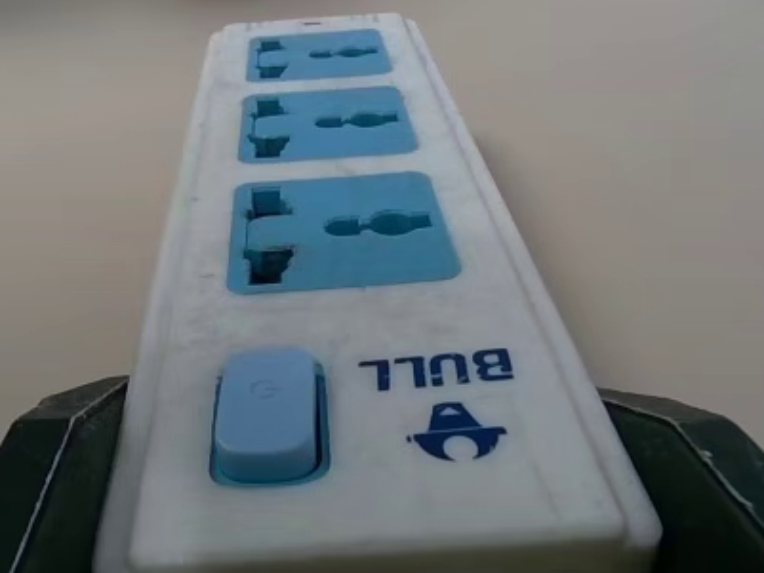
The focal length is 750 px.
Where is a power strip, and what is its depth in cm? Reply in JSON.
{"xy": [374, 484], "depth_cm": 7.2}
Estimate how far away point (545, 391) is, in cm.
7.9
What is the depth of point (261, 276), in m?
0.10
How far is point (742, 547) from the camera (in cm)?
6.1
